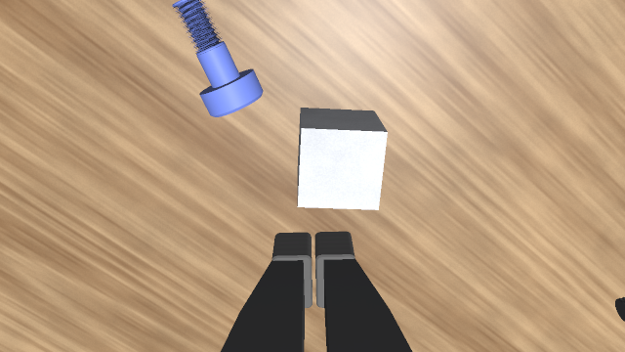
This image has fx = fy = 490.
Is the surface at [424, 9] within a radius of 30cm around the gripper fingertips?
yes
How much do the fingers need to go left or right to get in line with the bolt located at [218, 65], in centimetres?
Laterally, the bolt located at [218, 65] lies away from the gripper tips by 4.6cm left.
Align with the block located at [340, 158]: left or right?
Relative to my fingers, the block located at [340, 158] is on my right.
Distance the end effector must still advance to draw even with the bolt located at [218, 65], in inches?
The bolt located at [218, 65] lies ahead of the gripper tips, along the gripper axis, by 4.3in.
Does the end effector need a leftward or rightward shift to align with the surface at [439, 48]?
Relative to my fingers, the surface at [439, 48] is on my right.
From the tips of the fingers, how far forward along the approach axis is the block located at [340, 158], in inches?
The approach-axis offset between the TCP and the block located at [340, 158] is 3.6in.
